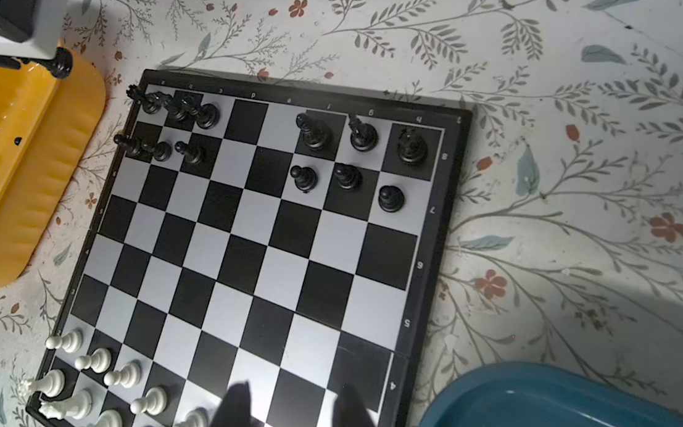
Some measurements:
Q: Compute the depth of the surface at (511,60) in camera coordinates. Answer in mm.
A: The camera is 275 millimetres from the surface at (511,60).
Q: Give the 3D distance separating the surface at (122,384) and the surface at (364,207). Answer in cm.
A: Looks like 20.7 centimetres.
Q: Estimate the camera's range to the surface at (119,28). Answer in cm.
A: It's roughly 39.2 centimetres from the lens.
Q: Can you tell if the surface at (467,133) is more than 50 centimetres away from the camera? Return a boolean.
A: false
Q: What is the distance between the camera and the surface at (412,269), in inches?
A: That's 10.0 inches.
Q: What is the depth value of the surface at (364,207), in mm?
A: Around 270 millimetres.
